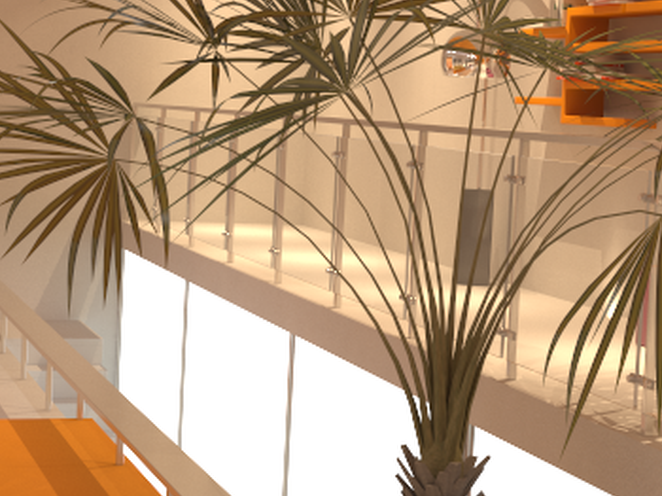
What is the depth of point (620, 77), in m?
7.986
